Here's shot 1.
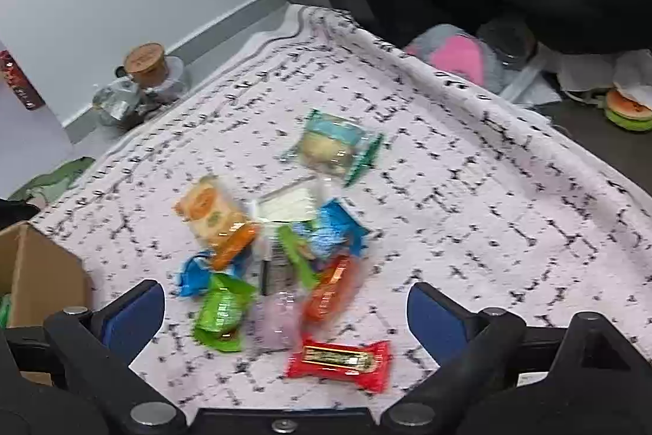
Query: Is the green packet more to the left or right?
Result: left
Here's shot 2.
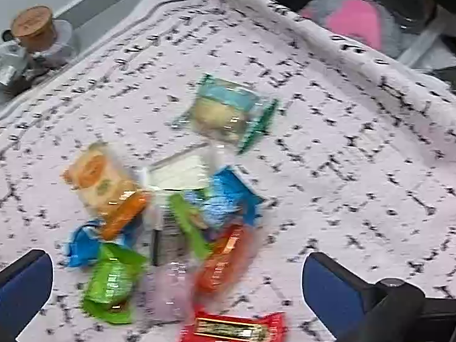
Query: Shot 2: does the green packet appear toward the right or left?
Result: left
